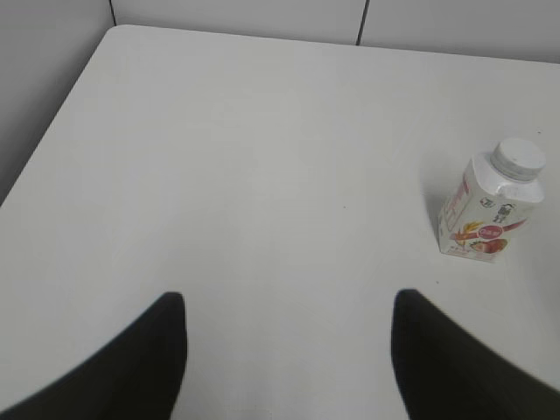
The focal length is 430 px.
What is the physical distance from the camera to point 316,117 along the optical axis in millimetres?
570

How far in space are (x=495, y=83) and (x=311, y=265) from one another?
44.2cm

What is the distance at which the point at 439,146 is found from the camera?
1.788ft

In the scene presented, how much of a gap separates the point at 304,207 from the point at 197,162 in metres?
0.14

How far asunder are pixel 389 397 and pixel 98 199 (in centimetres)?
33.7

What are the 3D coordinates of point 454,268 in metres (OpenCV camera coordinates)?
(0.171, 0.071, 0.424)

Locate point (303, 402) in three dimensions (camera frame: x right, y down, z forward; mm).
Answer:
(18, 158, 333)

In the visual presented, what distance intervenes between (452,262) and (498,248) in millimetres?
43

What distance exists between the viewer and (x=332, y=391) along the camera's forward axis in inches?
13.36

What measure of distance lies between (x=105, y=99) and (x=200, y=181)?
7.92 inches

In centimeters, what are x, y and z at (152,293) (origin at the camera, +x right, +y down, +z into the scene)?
(-11.4, 8.8, 38.7)

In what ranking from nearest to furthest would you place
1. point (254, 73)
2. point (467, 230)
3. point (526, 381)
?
point (526, 381), point (467, 230), point (254, 73)

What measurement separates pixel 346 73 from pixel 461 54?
0.22 meters

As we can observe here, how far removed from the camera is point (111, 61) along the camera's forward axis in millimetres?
633

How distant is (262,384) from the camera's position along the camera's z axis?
340 mm

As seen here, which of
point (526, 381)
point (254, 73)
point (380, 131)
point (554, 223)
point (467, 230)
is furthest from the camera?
point (254, 73)

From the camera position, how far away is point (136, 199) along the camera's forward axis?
1.503 feet

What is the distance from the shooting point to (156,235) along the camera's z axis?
429 millimetres

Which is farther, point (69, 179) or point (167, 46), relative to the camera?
point (167, 46)

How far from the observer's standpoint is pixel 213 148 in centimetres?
51.9

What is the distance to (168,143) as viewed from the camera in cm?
52.0

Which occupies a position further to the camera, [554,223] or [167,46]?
[167,46]

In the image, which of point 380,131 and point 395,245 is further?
point 380,131
